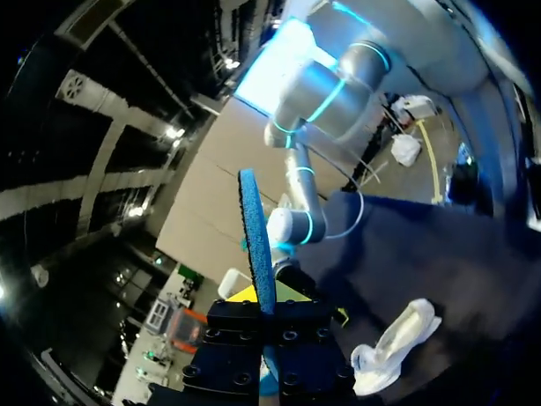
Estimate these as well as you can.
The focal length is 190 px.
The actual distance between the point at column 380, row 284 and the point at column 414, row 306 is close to 0.23 metres.
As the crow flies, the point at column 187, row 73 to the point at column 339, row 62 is 5.41 metres.
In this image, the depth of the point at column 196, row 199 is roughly 2.31 metres.
